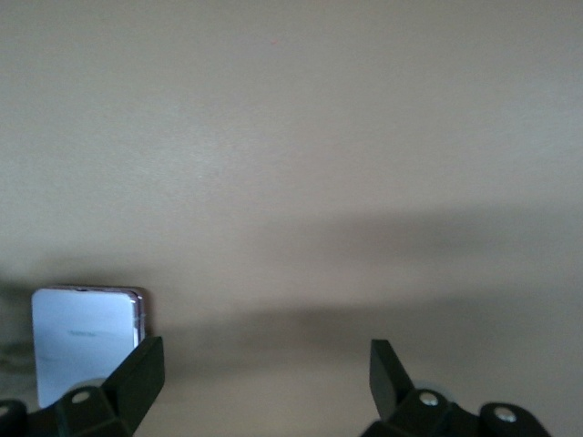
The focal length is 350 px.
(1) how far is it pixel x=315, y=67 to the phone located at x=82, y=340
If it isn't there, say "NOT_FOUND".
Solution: 24.4 cm
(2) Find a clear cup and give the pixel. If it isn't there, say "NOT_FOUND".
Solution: NOT_FOUND
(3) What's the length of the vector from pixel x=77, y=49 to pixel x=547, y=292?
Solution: 36.1 cm
